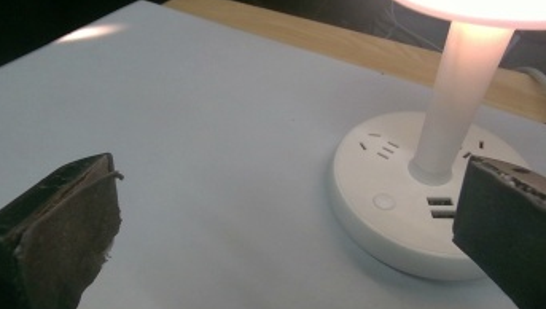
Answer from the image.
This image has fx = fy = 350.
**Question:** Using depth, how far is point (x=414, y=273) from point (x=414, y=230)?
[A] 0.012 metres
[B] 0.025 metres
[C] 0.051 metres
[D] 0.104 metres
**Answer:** [B]

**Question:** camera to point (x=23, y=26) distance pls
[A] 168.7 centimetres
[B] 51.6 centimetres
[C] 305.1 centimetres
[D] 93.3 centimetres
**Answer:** [B]

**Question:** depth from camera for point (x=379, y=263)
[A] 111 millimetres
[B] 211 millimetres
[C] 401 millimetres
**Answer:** [B]

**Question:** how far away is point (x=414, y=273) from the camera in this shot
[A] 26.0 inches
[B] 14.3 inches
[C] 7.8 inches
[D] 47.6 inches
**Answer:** [C]

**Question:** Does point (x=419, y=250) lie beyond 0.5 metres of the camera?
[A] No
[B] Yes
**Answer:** [A]

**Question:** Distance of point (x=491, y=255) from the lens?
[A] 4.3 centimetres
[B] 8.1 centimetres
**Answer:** [B]

